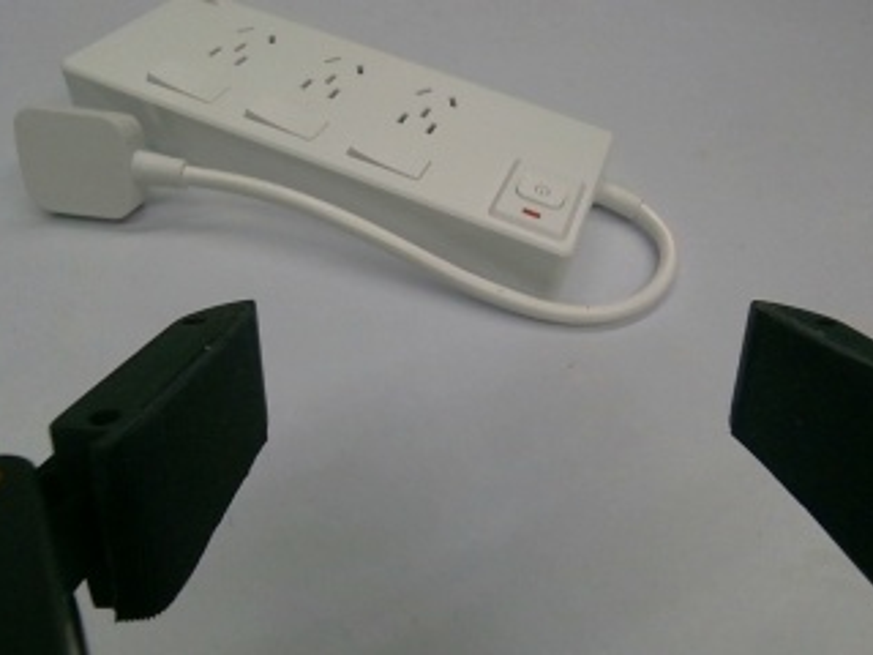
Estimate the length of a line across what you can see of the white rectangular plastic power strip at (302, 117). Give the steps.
Real size ≈ 20.9 cm
Edge pixels: (95, 44), (583, 217)
Size in the image = √((583 − 95)² + (217 − 44)²) = 518 px
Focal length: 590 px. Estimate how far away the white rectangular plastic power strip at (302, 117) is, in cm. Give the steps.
Distance from the camera = focal length × real size / size in the image = 590 × 20.9 / 518 = 23.8 cm
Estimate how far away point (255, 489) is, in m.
0.16
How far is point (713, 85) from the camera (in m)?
0.35
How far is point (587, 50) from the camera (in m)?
0.35
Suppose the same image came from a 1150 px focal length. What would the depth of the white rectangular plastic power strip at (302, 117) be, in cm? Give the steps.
Distance from the camera = focal length × real size / size in the image = 1150 × 20.9 / 518 = 46.4 cm
